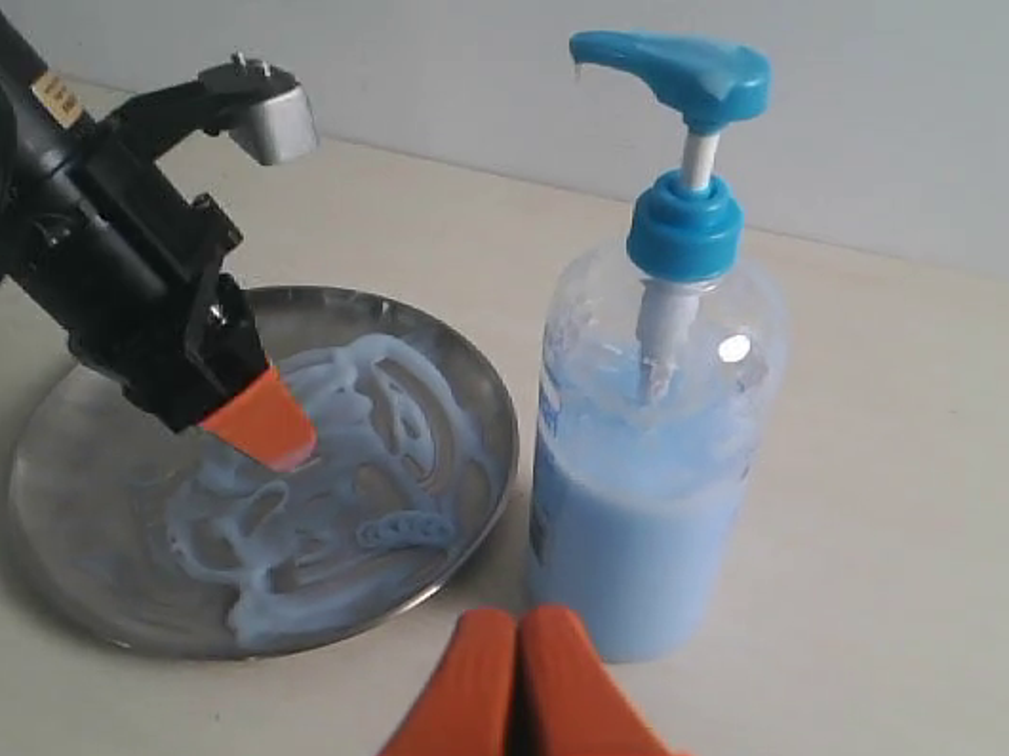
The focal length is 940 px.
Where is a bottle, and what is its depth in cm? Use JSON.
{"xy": [667, 332], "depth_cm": 31.3}
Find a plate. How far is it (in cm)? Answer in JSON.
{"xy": [162, 541], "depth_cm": 46.8}
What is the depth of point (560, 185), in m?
0.697
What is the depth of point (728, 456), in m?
0.334
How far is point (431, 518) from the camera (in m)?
0.477
